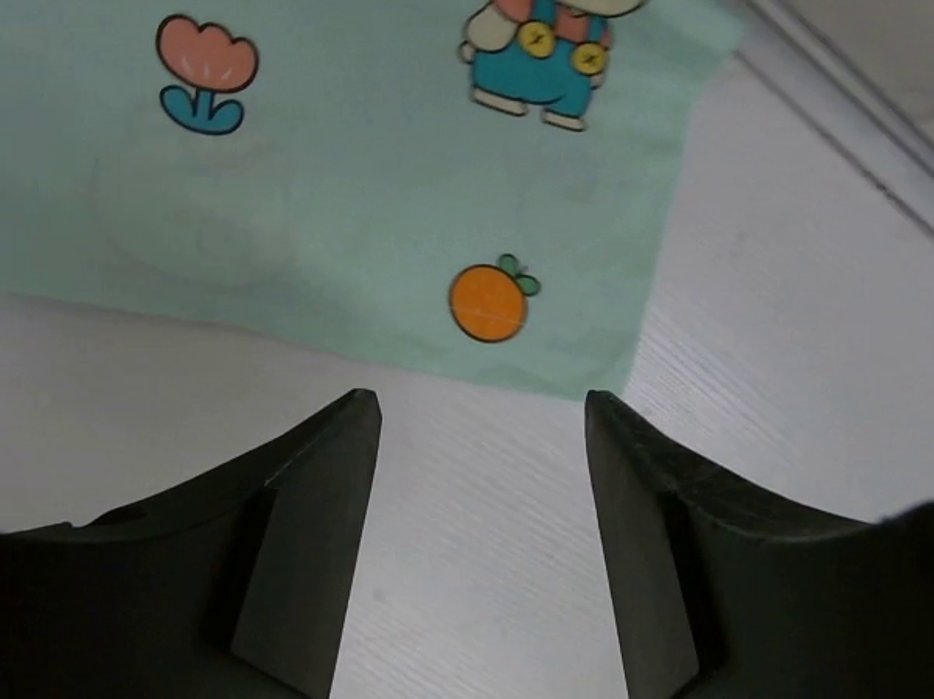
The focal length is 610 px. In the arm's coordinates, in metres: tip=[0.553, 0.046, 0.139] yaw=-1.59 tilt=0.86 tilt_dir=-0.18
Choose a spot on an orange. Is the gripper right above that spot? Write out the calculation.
Orange: at (488, 295)
Going straight down, the gripper lands at: (437, 359)
Offset right in the image: about 0.023 m
Offset up in the image: about 0.027 m
Image right, in the arm's axes = (cos(yaw), sin(yaw)) = (cos(-1.59), sin(-1.59)) = (-0.019, -1.000)
Image up, in the arm's axes = (-sin(yaw), cos(yaw)) = (1.000, -0.019)
Move = offset right * image right + offset up * image up = 0.023 * (-0.019, -1.000) + 0.027 * (1.000, -0.019) = (0.027, -0.024) m
Target = tip + move = (0.553, 0.046) + (0.027, -0.024) = (0.580, 0.022) m
Length of the move = sqrt(0.027^2 + (-0.024)^2) = 0.036 m
Lined up (within 0.02 m)? 0.036 >= 0.02, so no
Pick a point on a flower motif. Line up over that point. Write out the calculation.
Flower motif: at (212, 61)
Going straight down, the gripper lands at: (437, 359)
Offset right in the image: about -0.089 m
Offset up in the image: about 0.121 m
Image right, in the arm's axes = (cos(yaw), sin(yaw)) = (cos(-1.59), sin(-1.59)) = (-0.019, -1.000)
Image up, in the arm's axes = (-sin(yaw), cos(yaw)) = (1.000, -0.019)
Move = offset right * image right + offset up * image up = -0.089 * (-0.019, -1.000) + 0.121 * (1.000, -0.019) = (0.123, 0.087) m
Target = tip + move = (0.553, 0.046) + (0.123, 0.087) = (0.676, 0.133) m
Length of the move = sqrt(0.123^2 + 0.087^2) = 0.151 m
Already lined up (within 0.02 m)? 0.151 >= 0.02, so no
